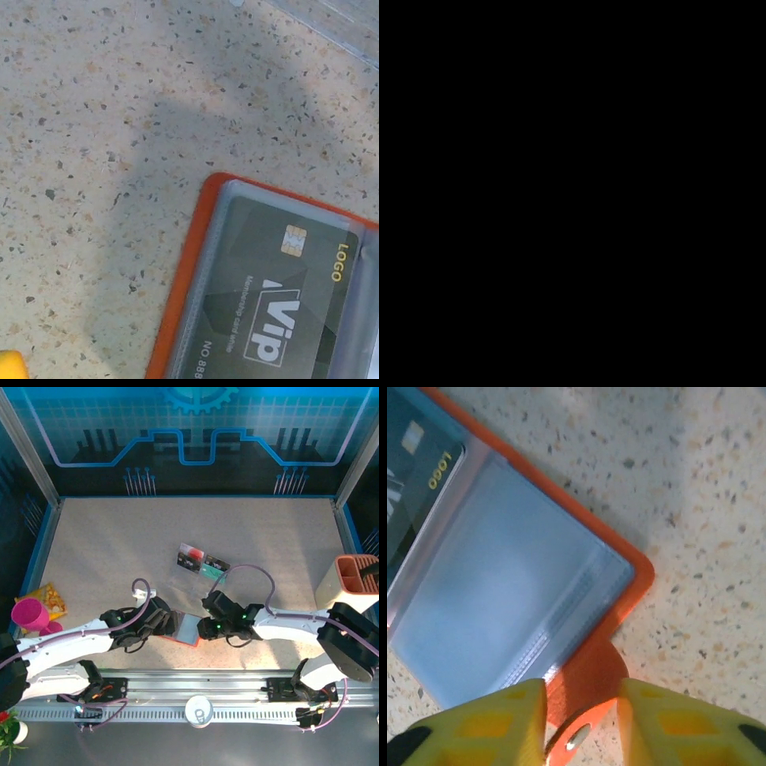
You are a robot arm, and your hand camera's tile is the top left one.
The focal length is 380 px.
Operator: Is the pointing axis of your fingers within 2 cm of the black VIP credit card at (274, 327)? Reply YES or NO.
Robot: NO
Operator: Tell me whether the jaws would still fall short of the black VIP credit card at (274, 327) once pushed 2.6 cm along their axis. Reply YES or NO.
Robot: YES
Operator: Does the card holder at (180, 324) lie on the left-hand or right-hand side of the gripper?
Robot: left
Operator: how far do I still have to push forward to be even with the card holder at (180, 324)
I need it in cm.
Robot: about 4.5 cm
